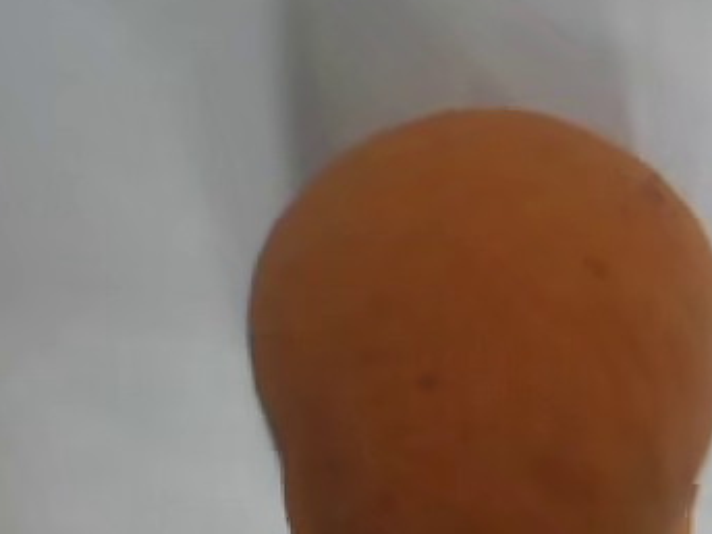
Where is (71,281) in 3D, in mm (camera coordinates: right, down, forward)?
(-45, 2, 177)

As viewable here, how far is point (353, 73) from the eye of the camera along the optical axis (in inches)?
6.01

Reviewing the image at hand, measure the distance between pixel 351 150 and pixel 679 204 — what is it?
0.156 feet

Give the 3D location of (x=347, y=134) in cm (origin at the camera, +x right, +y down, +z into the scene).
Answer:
(-0.1, -1.9, 15.6)

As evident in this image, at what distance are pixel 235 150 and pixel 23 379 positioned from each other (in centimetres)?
5.7

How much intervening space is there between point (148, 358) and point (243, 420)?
1.9 centimetres

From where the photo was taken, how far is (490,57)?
5.79 inches

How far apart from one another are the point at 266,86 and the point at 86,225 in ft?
0.126

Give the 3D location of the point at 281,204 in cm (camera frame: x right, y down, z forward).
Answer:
(-1.1, -0.9, 16.3)

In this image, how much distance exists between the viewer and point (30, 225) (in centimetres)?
17.5

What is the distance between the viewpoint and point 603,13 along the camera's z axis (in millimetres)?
141

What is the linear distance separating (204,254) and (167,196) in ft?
0.034

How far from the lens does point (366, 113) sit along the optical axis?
0.506 feet

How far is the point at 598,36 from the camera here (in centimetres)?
14.2

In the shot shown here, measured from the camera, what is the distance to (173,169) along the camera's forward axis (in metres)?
0.166

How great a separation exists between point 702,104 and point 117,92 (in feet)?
0.279

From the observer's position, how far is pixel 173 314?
174 millimetres

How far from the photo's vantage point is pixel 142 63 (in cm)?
16.1
